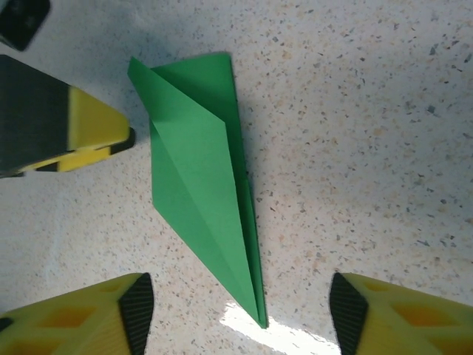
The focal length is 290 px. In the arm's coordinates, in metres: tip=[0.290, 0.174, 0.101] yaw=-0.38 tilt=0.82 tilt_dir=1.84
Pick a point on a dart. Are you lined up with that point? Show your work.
Dart: at (199, 192)
Going straight down, the gripper lands at: (327, 260)
Offset right in the image: about -0.079 m
Offset up in the image: about 0.044 m
Image right, in the arm's axes = (cos(yaw), sin(yaw)) = (cos(-0.38), sin(-0.38)) = (0.929, -0.371)
Image up, in the arm's axes = (-sin(yaw), cos(yaw)) = (0.371, 0.929)
Move = offset right * image right + offset up * image up = -0.079 * (0.929, -0.371) + 0.044 * (0.371, 0.929) = (-0.057, 0.070) m
Goal = tip + move = (0.290, 0.174) + (-0.057, 0.070) = (0.233, 0.244) m
Distance to move = sqrt((-0.057)^2 + 0.070^2) = 0.090 m
Lined up (within 0.02 m)? 0.090 >= 0.02, so no
